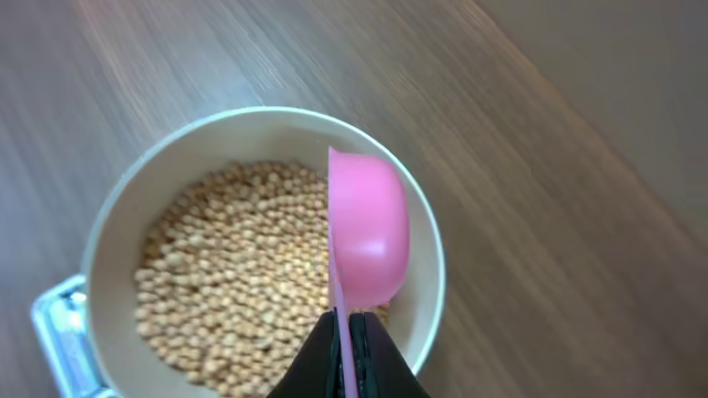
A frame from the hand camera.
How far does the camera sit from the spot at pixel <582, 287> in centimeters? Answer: Somewhere near 29.6cm.
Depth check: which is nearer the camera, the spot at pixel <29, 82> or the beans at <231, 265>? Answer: The beans at <231, 265> sits closer.
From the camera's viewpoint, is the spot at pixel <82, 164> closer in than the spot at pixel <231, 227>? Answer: No.
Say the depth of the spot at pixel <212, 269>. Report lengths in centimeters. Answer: Its depth is about 20.7cm.
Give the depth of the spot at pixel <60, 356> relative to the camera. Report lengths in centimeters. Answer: Somewhere near 21.8cm.
